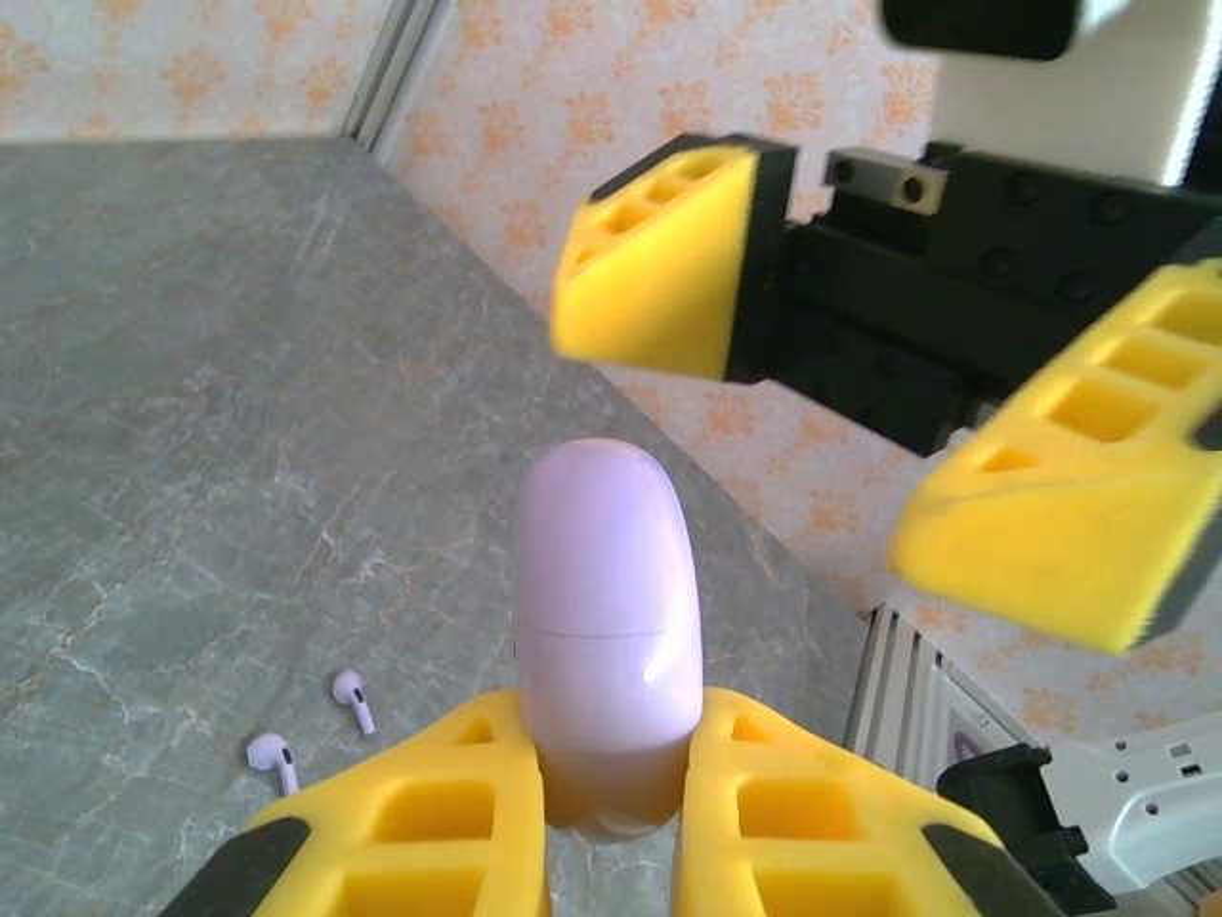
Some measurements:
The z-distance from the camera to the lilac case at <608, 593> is 8 cm.
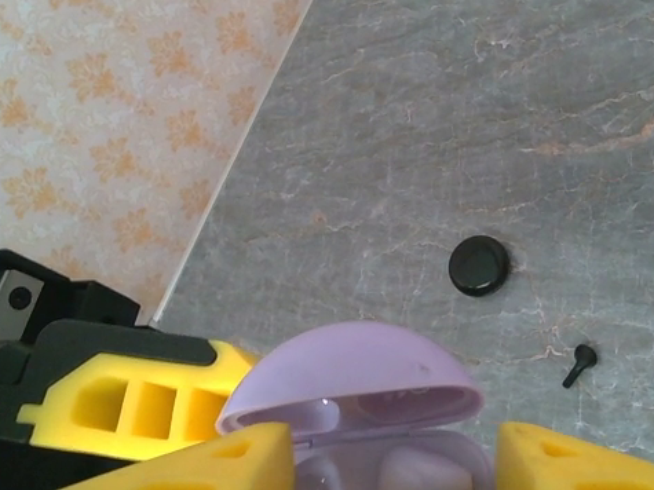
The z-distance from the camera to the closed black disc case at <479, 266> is 42 cm.
